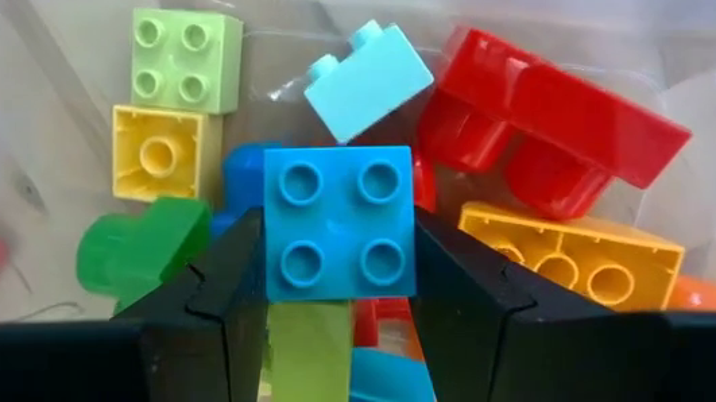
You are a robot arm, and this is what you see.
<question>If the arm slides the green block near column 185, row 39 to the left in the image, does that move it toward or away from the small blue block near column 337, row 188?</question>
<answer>away from</answer>
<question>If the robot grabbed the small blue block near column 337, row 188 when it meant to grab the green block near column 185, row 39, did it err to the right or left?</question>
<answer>right</answer>
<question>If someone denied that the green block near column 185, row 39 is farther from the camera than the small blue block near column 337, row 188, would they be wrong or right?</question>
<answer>wrong</answer>
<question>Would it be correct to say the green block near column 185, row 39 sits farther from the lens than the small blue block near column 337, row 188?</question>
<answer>yes</answer>
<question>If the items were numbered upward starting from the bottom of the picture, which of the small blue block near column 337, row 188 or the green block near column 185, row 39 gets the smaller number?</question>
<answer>the small blue block</answer>
